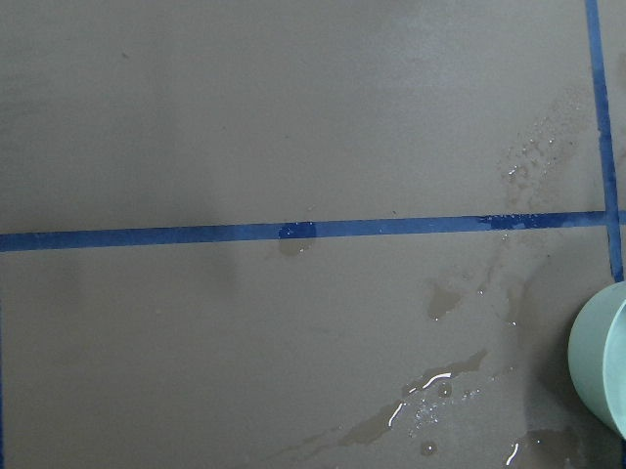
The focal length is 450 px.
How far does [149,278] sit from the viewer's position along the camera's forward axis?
266 mm

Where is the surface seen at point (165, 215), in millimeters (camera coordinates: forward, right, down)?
(270, -88, -13)

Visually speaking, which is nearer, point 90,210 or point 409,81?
point 90,210

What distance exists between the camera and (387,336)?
0.286 m

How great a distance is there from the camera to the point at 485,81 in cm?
30.5

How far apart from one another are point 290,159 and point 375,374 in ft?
0.473

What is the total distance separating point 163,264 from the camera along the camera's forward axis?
26.8cm

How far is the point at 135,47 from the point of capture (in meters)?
0.272

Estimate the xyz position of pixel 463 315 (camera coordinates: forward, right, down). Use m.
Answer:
(0.294, 0.097, 0.050)

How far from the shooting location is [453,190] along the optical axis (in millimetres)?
298

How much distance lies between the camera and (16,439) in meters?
0.251

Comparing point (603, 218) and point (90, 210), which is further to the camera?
point (603, 218)

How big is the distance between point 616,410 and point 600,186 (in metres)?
0.152

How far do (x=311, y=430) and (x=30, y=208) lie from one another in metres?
0.209

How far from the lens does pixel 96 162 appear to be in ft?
0.871

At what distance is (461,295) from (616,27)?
225mm

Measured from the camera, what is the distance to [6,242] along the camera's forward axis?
256 mm

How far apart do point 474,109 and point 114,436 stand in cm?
30.0

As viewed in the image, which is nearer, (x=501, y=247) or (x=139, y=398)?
(x=139, y=398)

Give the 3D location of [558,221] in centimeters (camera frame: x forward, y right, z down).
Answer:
(30.8, 16.6, -1.1)
